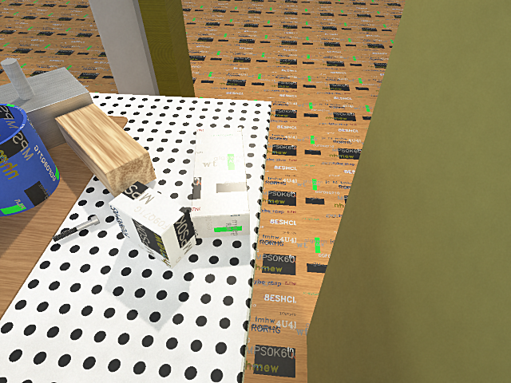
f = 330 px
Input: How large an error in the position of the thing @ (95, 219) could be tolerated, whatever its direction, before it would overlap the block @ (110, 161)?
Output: 2.8 centimeters
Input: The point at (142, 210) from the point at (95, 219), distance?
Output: 8.2 centimeters
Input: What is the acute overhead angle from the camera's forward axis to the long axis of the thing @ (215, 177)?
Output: 5°
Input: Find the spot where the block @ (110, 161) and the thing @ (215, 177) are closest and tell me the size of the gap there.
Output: 4.8 centimeters
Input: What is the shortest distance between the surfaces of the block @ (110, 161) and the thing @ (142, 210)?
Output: 4.2 centimeters
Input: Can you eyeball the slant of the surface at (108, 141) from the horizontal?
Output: 0°
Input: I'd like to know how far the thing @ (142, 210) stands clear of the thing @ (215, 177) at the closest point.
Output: 0.4 centimeters
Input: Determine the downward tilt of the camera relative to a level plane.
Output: 46°
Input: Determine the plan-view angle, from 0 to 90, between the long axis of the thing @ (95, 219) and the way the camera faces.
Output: 54°
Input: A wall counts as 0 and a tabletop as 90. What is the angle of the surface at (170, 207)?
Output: 90°
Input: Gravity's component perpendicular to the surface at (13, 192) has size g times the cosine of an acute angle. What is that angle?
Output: 89°
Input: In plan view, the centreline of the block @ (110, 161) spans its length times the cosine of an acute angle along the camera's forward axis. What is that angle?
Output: 43°
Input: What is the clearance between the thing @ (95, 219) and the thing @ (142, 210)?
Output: 3.4 centimeters
